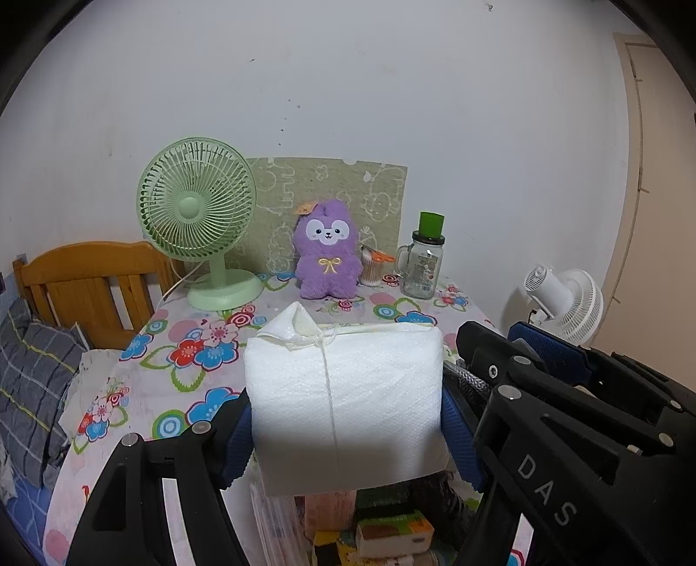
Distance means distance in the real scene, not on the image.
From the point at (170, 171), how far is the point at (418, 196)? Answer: 553 mm
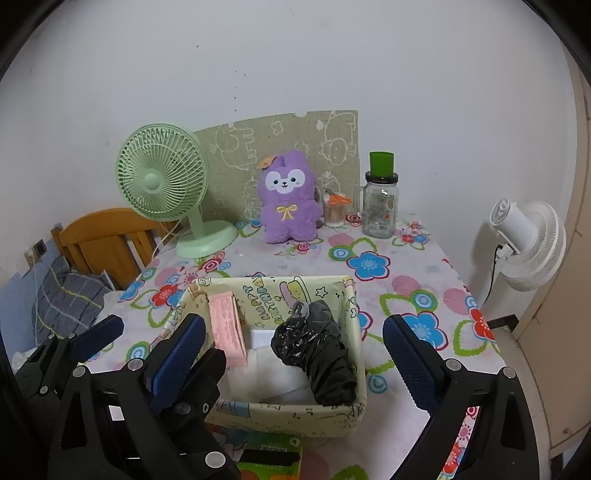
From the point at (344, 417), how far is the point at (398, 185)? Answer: 584 mm
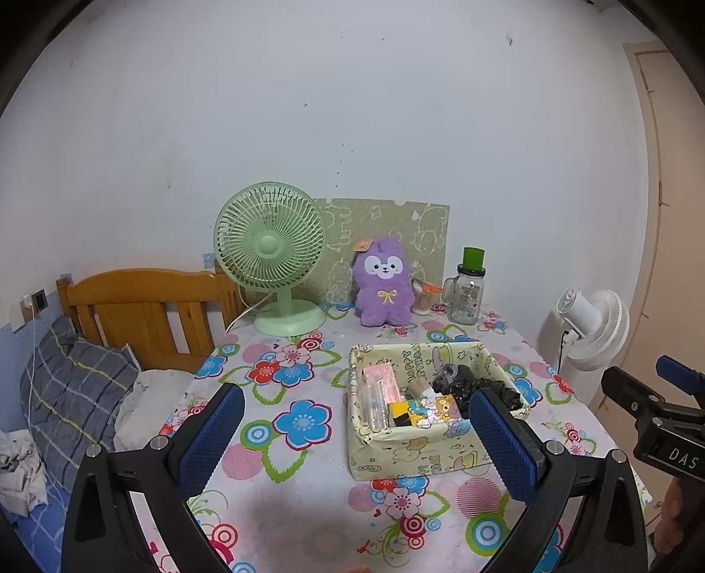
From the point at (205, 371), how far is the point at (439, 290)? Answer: 554 mm
